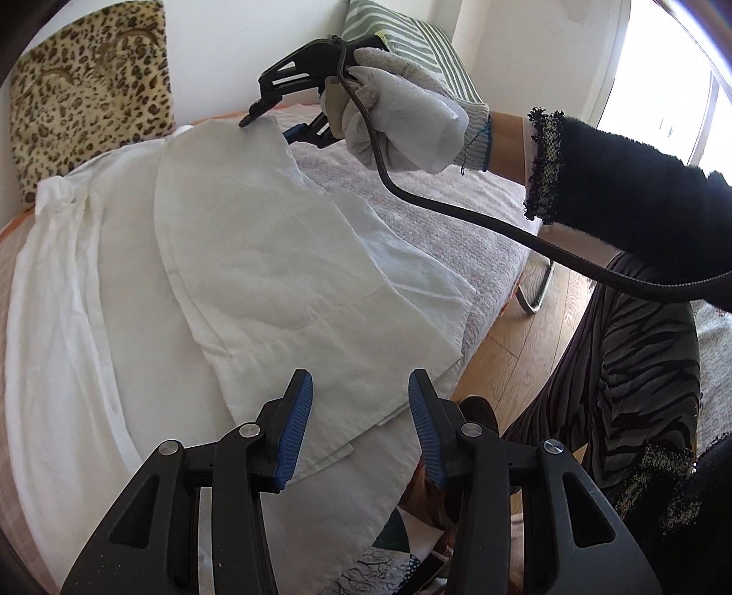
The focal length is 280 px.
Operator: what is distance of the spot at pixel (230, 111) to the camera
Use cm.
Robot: Roughly 51.4 cm from the viewpoint.
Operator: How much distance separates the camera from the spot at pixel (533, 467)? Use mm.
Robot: Estimated at 61 mm.
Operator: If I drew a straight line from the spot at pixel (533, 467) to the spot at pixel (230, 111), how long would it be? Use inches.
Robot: Estimated: 30.8 in.
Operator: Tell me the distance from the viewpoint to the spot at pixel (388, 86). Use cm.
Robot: That's 16.1 cm.
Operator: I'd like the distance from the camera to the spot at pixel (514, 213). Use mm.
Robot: Looks like 340 mm.
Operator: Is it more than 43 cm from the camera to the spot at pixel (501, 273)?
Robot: No.
